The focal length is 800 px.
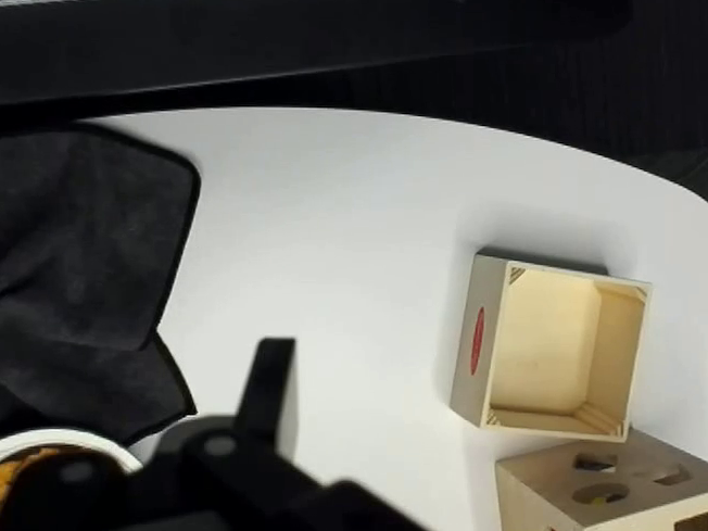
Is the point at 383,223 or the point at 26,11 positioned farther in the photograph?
the point at 383,223

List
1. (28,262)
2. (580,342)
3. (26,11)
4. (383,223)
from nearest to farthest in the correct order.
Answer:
(26,11), (28,262), (383,223), (580,342)

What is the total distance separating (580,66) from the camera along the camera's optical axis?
1.513 metres

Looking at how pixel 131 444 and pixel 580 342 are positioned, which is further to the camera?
pixel 580 342

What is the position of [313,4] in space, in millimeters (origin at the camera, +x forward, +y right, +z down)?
(481, -24, -157)

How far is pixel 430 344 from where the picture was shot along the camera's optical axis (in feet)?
2.149

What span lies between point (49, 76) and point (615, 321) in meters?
0.479

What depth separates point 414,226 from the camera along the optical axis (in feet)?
2.106

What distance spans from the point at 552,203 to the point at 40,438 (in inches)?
17.14

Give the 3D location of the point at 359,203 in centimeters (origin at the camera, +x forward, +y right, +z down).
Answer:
(62.8, 0.5, -4.9)

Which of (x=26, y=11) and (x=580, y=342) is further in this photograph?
(x=580, y=342)

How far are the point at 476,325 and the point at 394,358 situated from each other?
0.234 ft

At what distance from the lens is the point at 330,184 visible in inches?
24.43

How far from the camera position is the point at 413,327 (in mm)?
650

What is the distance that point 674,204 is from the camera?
2.317 ft

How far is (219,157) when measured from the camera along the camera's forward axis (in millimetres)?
596

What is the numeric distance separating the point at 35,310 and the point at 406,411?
29.7 centimetres

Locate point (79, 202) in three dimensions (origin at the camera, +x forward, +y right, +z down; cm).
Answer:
(55.8, -19.1, -4.4)

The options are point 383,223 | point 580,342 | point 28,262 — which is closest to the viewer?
point 28,262

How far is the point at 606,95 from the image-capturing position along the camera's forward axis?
153.4 centimetres

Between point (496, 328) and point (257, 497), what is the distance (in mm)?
529

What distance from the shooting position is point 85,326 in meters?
0.557

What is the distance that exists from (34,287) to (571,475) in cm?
43.1
